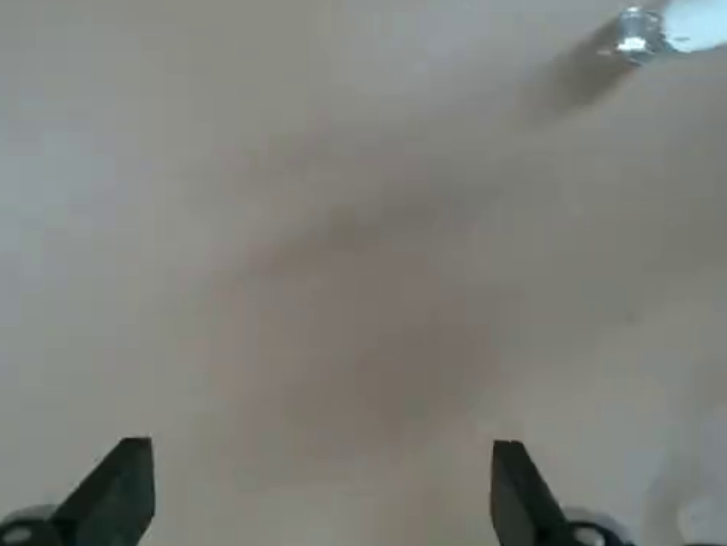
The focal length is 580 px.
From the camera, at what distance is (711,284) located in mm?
730

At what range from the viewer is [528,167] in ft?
2.05

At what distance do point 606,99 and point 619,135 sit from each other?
0.04 m

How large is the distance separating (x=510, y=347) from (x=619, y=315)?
151 millimetres

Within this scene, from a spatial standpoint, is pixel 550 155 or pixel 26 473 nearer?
pixel 26 473

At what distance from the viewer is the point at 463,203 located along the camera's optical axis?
1.981ft

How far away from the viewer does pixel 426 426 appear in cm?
62.4

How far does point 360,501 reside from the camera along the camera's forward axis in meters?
0.61

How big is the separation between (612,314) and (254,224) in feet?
1.41

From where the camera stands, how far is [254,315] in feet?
1.80

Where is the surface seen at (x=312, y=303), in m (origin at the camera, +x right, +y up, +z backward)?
(-0.049, -0.030, -0.564)

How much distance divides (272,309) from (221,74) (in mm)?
219

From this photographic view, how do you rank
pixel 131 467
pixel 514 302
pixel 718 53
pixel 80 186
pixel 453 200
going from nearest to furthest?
1. pixel 131 467
2. pixel 80 186
3. pixel 453 200
4. pixel 514 302
5. pixel 718 53

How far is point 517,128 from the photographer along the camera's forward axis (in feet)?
2.01

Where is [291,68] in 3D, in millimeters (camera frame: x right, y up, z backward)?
(-66, 188, -529)

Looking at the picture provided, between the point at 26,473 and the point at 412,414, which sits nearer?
the point at 26,473

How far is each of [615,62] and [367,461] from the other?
0.51 m

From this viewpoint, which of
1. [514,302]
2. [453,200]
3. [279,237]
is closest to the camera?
[279,237]

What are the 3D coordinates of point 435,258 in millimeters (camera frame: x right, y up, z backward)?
(74, 15, -602)

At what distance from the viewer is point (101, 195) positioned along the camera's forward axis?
49.0 centimetres

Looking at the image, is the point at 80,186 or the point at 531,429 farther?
the point at 531,429

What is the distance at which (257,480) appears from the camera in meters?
0.57

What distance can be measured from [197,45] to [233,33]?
3.4cm
